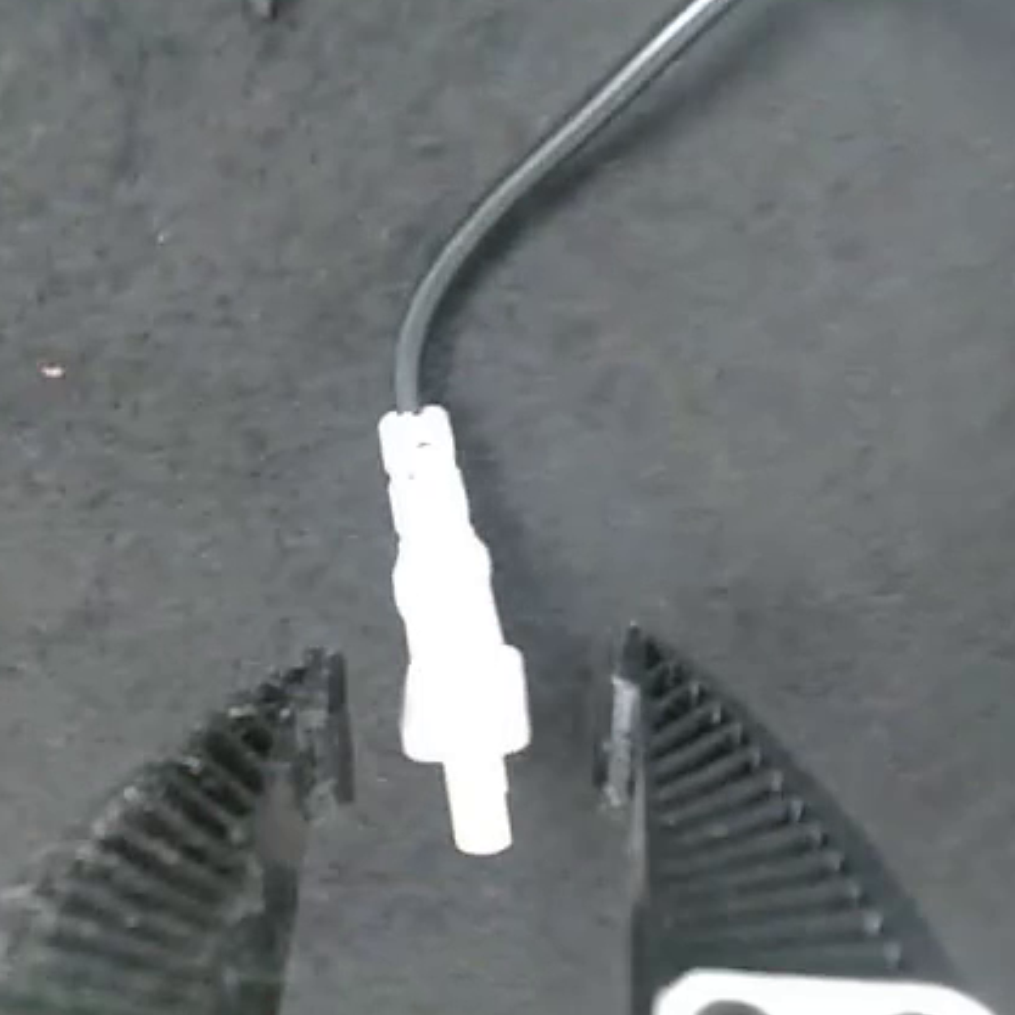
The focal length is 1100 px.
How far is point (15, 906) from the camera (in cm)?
9.1
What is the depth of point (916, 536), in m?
0.143
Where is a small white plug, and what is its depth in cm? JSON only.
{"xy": [463, 711], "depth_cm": 13.1}
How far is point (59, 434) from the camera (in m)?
0.134
